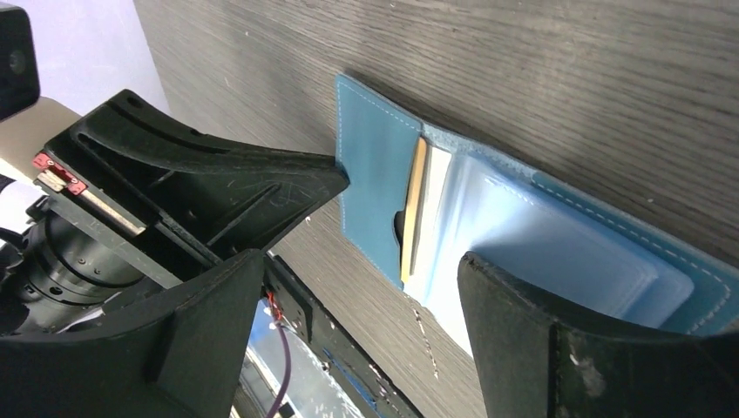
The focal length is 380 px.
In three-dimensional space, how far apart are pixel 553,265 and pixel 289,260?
Straight line: 28.0 centimetres.
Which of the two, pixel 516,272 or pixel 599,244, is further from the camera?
The more distant is pixel 516,272.
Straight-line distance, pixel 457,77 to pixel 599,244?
I'd say 6.9 centimetres.
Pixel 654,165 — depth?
9.4 centimetres, roughly.
